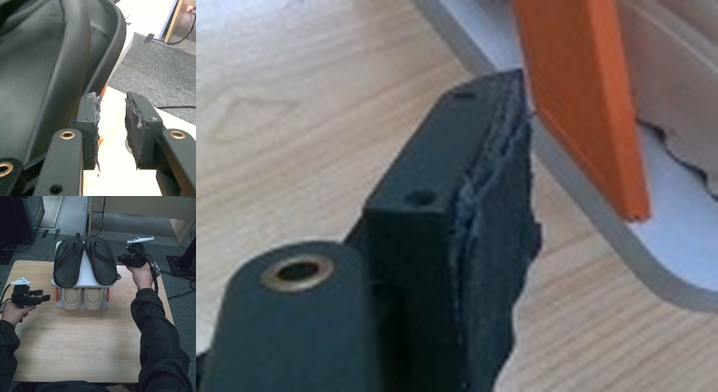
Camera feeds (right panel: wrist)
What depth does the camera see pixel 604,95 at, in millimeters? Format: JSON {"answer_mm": 166}
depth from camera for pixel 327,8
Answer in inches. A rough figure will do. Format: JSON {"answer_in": 9}
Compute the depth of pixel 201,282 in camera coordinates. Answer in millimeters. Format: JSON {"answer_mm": 182}
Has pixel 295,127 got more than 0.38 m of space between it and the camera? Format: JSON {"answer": false}
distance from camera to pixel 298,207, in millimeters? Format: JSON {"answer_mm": 192}
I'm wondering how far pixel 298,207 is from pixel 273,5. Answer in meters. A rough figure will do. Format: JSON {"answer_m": 0.06}
